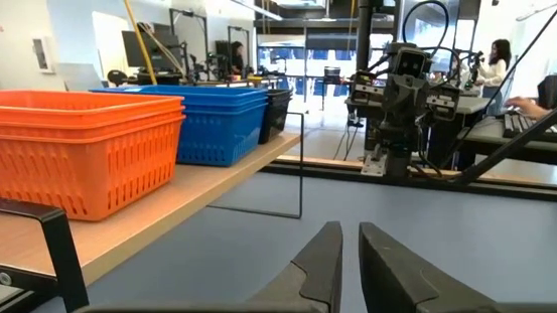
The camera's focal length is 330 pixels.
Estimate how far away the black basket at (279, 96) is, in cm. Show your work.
Real size ≈ 6.2 cm
Edges: (271, 137), (280, 90)
Size in the image = √((280 - 271)² + (137 - 90)²) = 48 px
Distance = focal length × real size / size in the image = 330 × 6.2 / 48 = 42.6 cm
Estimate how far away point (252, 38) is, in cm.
475.9
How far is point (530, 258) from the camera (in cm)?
47.1
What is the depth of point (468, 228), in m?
0.55
